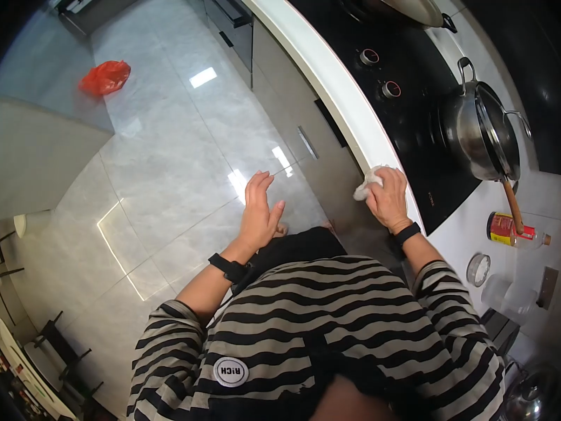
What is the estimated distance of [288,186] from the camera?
4.001ft

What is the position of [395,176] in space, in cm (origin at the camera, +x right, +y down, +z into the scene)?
(23.9, -7.5, 40.3)

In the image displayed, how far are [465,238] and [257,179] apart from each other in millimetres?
670

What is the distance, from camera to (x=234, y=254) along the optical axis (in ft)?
1.23

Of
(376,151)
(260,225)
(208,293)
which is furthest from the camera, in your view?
(376,151)

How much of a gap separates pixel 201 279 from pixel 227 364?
201 mm

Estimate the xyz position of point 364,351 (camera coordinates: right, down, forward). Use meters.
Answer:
(0.079, 0.133, 0.160)

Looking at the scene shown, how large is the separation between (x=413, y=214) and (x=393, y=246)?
109 mm

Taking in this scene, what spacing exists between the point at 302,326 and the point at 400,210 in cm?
33.6

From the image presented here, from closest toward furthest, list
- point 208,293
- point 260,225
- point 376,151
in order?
point 208,293 < point 260,225 < point 376,151

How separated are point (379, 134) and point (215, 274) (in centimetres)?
45.0

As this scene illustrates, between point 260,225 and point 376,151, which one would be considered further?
point 376,151

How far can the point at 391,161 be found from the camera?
446 mm

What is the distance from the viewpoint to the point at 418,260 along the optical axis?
0.34 metres

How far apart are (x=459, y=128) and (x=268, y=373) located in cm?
58.8

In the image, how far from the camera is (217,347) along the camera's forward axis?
175mm

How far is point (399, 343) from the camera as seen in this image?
0.525 ft

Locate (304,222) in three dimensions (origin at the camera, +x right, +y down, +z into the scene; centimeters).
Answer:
(13.8, 7.1, 125.8)

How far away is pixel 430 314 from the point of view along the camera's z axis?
0.22 metres

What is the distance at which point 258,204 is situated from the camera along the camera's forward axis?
38.6 centimetres

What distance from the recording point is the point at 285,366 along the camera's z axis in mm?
163
